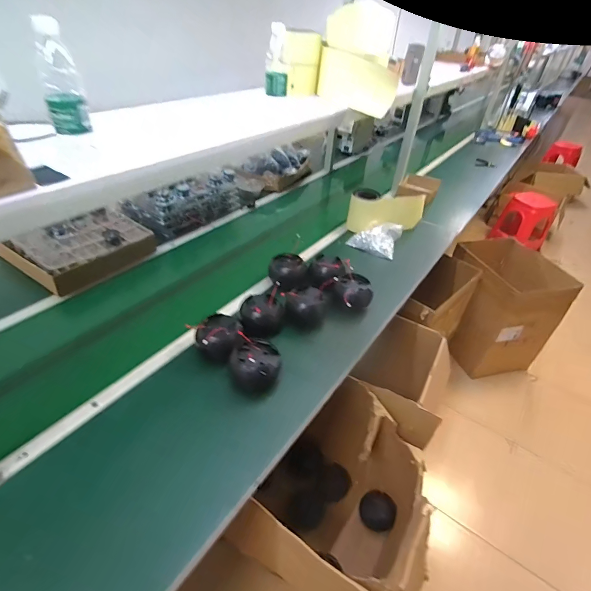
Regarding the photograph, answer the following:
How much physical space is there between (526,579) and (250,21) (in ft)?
9.567

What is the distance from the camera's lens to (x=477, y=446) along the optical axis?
171.0cm

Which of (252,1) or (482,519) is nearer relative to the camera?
(482,519)

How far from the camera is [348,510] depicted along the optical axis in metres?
1.343

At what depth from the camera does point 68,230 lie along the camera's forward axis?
1301 mm

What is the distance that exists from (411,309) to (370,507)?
30.28 inches

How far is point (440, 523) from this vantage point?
1.319 meters

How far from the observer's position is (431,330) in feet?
4.795

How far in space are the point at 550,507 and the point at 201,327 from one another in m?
1.620

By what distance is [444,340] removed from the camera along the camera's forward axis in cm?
143.0

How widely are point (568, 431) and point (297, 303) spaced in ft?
5.054

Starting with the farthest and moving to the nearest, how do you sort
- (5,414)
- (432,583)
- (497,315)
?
(497,315) → (432,583) → (5,414)

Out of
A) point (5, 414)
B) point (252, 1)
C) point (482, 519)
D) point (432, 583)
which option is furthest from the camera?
point (252, 1)

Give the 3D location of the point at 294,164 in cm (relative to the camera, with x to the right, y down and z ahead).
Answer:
(-0.6, -68.7, 190.6)

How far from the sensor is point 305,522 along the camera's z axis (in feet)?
4.400

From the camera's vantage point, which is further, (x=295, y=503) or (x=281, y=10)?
(x=281, y=10)

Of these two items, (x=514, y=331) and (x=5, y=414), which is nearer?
(x=5, y=414)

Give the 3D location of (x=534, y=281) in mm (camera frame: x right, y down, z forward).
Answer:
(1083, -66, 1654)

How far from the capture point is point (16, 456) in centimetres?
75.1

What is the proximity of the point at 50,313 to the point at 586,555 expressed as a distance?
2.083m

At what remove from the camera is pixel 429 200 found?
1767 mm

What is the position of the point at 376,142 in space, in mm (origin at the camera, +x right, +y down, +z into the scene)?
(592, -1114, 2646)

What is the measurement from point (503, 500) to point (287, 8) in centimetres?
275.4
